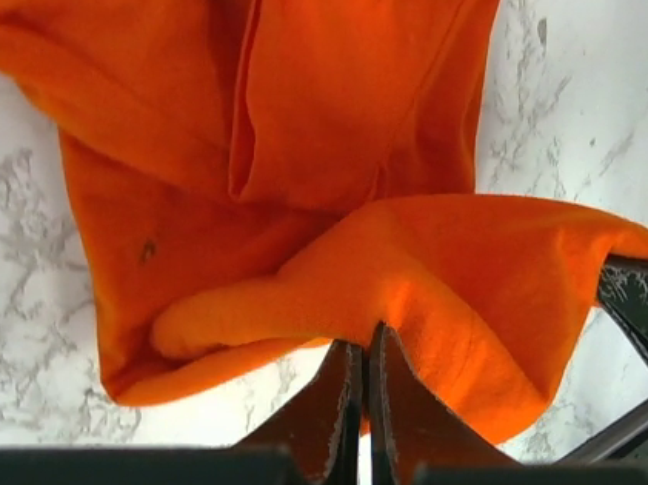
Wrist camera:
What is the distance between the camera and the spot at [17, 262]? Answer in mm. 224 millimetres
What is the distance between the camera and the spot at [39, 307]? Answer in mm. 234 millimetres
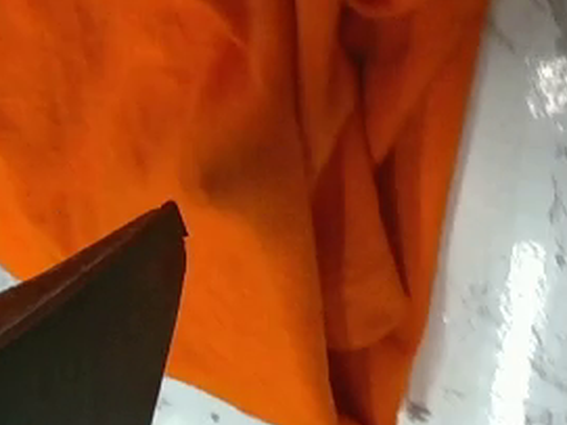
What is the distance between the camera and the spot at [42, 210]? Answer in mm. 195 millimetres
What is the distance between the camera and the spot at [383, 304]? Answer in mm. 184 millimetres
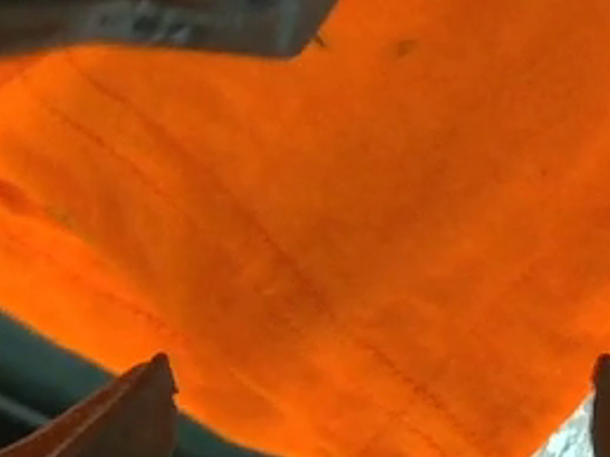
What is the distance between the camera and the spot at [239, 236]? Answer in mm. 153 millimetres
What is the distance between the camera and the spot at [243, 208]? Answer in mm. 152 millimetres
